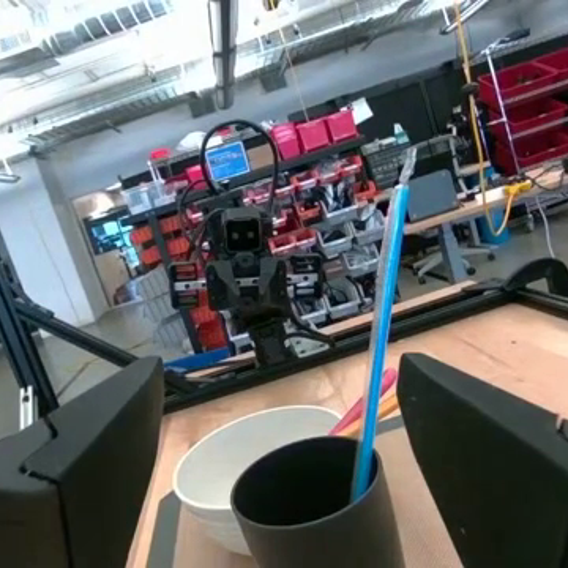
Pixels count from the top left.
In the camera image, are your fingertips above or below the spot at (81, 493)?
Above.
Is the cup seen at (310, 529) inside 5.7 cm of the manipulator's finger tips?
Nope.
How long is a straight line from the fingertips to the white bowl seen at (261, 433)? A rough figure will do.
Approximately 0.39 m.
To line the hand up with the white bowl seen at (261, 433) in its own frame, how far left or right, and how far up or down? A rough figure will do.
Right 0.02 m / down 0.24 m.
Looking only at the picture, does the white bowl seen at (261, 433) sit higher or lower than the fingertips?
Lower.
